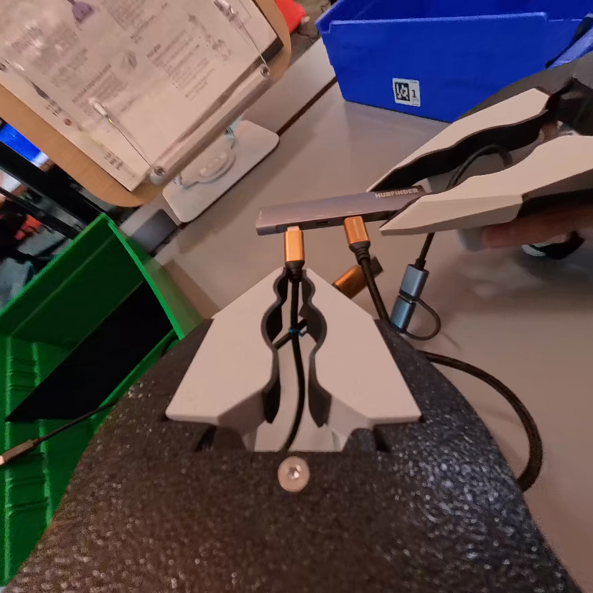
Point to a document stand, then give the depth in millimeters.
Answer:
[122, 74], 296 millimeters

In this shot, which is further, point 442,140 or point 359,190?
point 359,190

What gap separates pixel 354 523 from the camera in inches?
1.72

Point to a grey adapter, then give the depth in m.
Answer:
[409,299], 0.173 m

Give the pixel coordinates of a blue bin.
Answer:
[454, 57]

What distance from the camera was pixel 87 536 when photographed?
4.3 cm

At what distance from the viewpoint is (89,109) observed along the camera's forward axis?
29.3 cm

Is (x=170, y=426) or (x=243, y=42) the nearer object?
(x=170, y=426)

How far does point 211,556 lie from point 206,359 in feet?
0.154

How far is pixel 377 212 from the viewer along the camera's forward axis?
0.151 m

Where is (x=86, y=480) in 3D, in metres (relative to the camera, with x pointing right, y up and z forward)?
(-0.043, -0.037, 0.052)

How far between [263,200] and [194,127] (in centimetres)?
12.3

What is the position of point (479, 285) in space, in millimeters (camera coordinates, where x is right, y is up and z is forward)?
(156, 9, 220)

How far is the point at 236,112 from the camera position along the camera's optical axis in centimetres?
34.4

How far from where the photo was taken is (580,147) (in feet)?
0.385

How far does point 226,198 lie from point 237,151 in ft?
0.382

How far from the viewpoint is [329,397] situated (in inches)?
2.72

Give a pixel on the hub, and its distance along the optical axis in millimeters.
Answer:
(327, 206), 158 millimeters

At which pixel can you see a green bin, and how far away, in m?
(72,306), 0.364 m

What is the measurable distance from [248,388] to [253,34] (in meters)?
0.450

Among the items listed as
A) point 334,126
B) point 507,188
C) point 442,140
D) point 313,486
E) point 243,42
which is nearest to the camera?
point 313,486

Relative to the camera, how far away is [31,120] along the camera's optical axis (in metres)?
0.279
